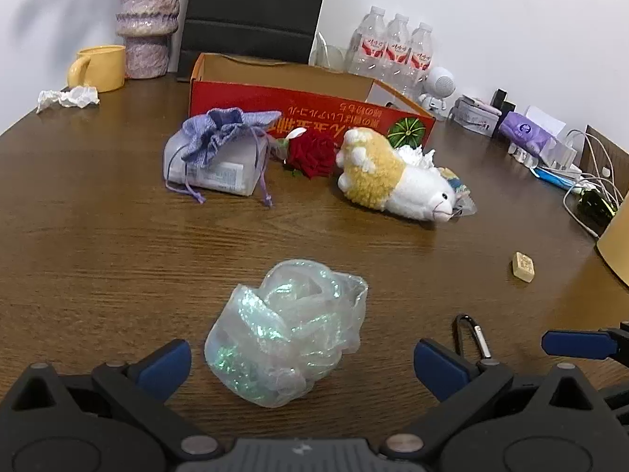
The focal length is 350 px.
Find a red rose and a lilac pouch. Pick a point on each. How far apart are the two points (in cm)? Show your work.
Red rose: pixel (311, 153), depth: about 36.2 cm
Lilac pouch: pixel (517, 128), depth: about 69.8 cm
Difference in the image plane: about 54.9 cm
Depth difference = 69.8 - 36.2 = 33.6 cm
Straight-line distance = sqrt(difference in the image plane^2 + depth difference^2) = sqrt(54.9^2 + 33.6^2) = 64.4 cm
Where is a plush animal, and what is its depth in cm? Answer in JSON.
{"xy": [376, 179], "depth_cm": 31.2}
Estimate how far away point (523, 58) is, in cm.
75.9
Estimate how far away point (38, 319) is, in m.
0.17
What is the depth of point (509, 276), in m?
0.31
